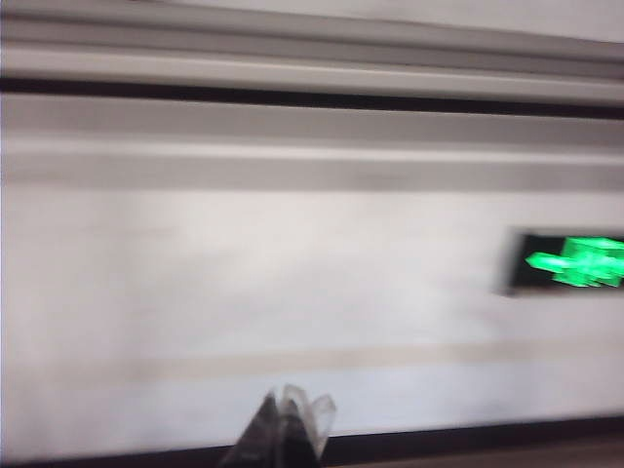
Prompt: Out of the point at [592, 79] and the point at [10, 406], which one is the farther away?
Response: the point at [10, 406]

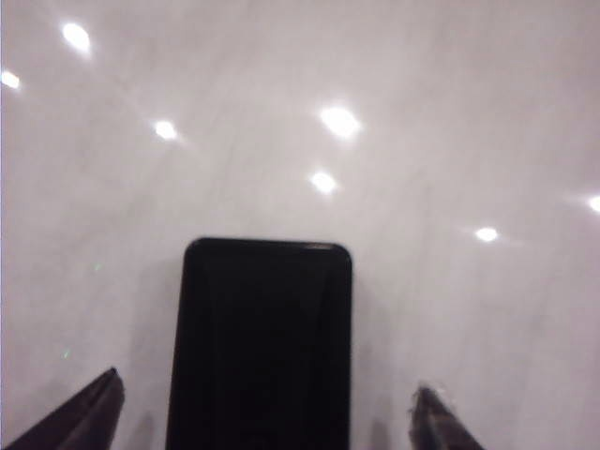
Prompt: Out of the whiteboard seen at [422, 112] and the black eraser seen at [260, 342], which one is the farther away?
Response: the whiteboard

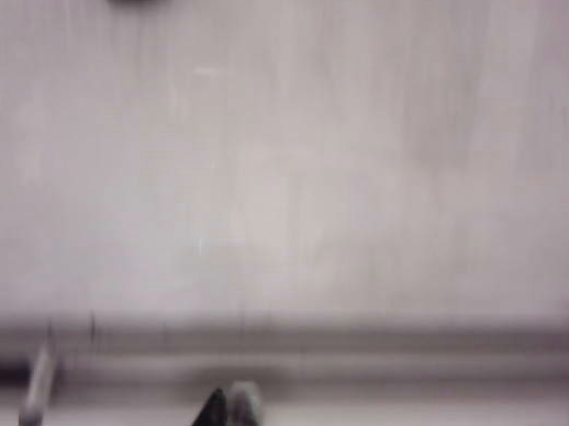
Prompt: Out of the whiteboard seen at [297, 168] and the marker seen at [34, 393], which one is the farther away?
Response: the whiteboard

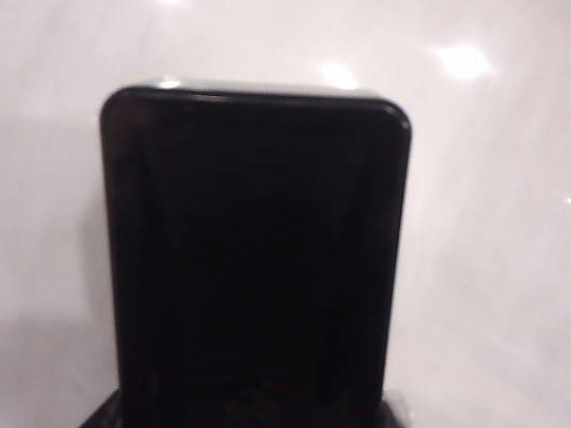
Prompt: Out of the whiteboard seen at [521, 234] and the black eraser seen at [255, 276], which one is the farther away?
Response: the whiteboard

